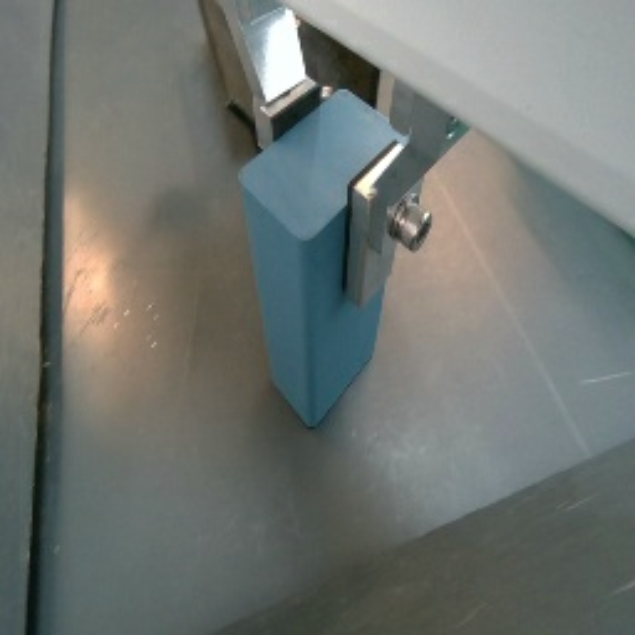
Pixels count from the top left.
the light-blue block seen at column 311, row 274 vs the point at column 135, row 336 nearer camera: The light-blue block seen at column 311, row 274
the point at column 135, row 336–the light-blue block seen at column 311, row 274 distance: 129 millimetres
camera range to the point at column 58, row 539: 169 millimetres
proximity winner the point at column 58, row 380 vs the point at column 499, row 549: The point at column 499, row 549
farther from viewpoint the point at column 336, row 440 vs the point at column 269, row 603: The point at column 336, row 440
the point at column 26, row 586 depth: 154 millimetres
